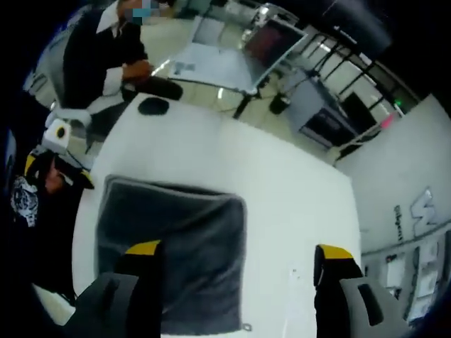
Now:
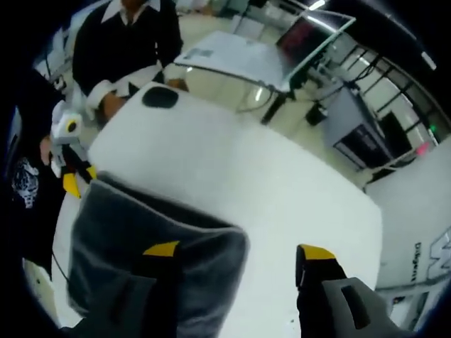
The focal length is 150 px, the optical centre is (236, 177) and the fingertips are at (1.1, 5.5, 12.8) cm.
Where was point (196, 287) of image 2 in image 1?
[213, 248]
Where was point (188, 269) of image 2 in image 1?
[203, 234]
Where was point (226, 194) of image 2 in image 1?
[222, 173]
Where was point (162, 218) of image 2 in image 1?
[177, 195]
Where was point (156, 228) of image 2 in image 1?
[171, 206]
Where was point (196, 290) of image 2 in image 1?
[214, 251]
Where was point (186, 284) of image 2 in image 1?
[204, 247]
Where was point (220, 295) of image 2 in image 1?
[233, 252]
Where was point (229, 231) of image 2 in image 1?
[229, 198]
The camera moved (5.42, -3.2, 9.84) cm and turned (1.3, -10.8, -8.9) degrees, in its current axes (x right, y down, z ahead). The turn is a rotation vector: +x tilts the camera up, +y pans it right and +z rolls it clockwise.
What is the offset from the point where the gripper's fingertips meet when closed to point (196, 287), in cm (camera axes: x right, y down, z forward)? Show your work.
Same point in image 1: (213, 248)
Lens distortion: too large to triangulate
Estimated depth ≈ 19.7 cm
Right of the camera ≈ -6.7 cm
Down from the camera ≈ 18.6 cm
Offset = (right, down, depth) − fingertips = (-6.7, 18.6, 19.7) − (1.1, 5.5, 12.8) = (-7.8, 13.1, 6.9) cm
Would the fingertips close on that exact spot? no
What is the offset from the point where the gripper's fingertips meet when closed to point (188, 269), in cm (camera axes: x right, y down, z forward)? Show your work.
Same point in image 1: (203, 234)
Lens distortion: too large to triangulate
Estimated depth ≈ 20.7 cm
Right of the camera ≈ -7.9 cm
Down from the camera ≈ 15.4 cm
Offset = (right, down, depth) − fingertips = (-7.9, 15.4, 20.7) − (1.1, 5.5, 12.8) = (-9.0, 9.9, 7.9) cm
Would the fingertips close on that exact spot? no
